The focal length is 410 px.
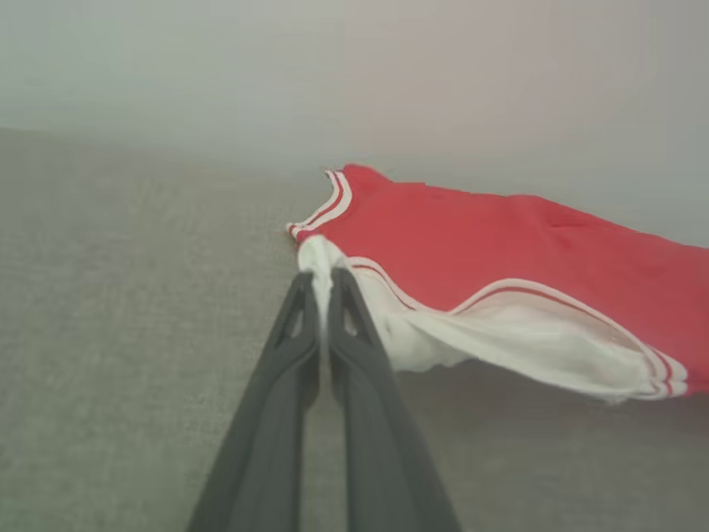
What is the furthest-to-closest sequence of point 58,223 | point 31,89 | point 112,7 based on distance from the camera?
point 31,89 > point 112,7 > point 58,223

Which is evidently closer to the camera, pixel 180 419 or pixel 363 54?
pixel 180 419

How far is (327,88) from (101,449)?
0.399 metres

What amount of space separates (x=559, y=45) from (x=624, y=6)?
0.061 metres

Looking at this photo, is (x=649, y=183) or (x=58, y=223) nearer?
(x=58, y=223)

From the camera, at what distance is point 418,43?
0.405 m

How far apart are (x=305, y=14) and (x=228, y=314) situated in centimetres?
33.1

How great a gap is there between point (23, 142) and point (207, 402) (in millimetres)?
241

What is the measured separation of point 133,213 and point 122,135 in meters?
0.331

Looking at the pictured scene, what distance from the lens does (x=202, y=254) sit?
232mm

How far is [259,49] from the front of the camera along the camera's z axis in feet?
1.376

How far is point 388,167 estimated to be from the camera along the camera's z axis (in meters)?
0.504

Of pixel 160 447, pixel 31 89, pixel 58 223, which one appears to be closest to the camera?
pixel 160 447

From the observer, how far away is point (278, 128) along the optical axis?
1.576ft

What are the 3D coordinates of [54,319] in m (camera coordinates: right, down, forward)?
(-0.136, 0.024, 0.181)

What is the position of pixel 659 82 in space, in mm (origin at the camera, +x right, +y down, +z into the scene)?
(312, -188, 413)

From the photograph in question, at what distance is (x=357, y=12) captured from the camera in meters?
0.389

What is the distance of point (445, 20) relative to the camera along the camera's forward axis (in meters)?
0.388

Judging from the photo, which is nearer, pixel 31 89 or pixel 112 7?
pixel 112 7

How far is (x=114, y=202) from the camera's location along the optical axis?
0.245 meters

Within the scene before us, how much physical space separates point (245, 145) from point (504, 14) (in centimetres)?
31.3

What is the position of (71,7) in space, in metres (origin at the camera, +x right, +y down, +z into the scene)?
(-0.296, -0.270, 0.401)

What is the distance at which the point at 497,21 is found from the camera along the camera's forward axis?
15.18 inches
